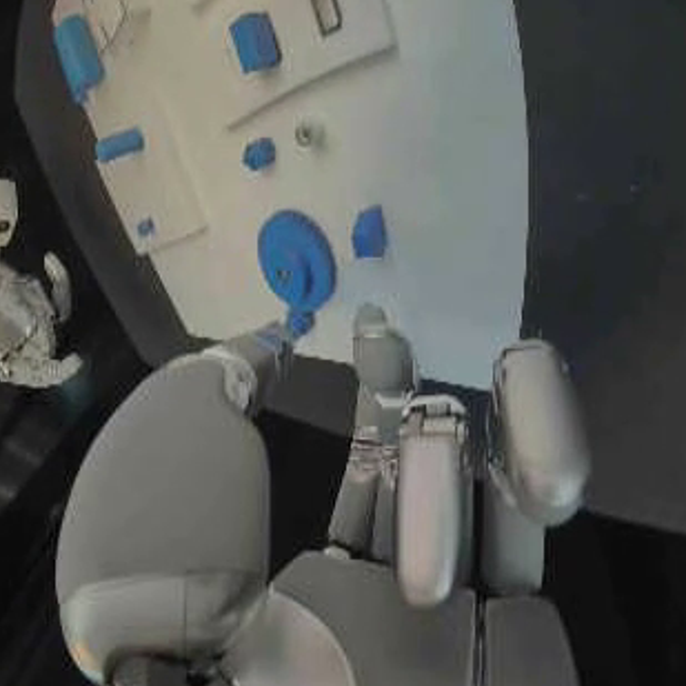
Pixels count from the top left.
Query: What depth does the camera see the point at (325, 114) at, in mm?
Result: 144 mm.
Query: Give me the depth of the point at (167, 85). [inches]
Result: 6.5 in.
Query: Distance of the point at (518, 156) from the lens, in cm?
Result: 11.3 cm.
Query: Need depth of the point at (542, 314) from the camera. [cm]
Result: 14.8 cm.
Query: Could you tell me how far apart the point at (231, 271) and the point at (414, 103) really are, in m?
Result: 0.196 m.
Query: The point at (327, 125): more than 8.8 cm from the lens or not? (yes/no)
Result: Yes.
